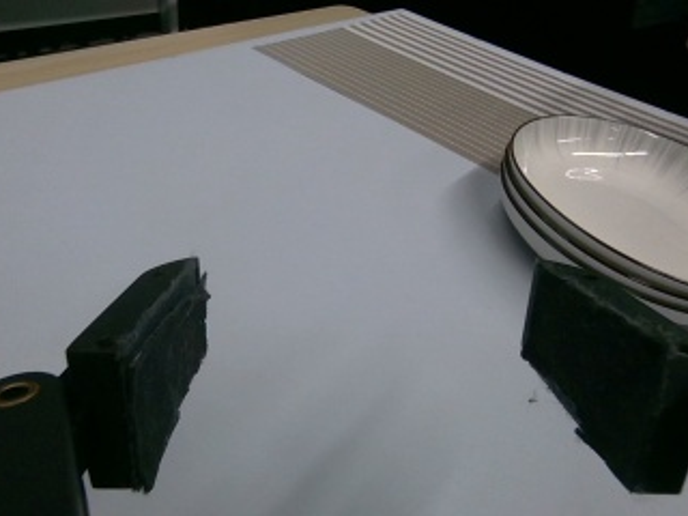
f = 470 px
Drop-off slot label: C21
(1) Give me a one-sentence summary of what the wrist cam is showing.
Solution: Two dark gripper fingers are open over a white surface, with a stack of white dark-rimmed dishes at the right and a beige striped pattern behind them.
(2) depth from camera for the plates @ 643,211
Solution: 0.336 meters
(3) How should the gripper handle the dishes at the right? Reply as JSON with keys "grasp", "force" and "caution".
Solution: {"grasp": "pinch the rim of the top dish", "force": "gentle but firm", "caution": "lift slowly and keep it level so the stack doesn't shift or chip"}
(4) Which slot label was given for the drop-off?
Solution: C21
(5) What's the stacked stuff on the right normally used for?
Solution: Serving or eating food
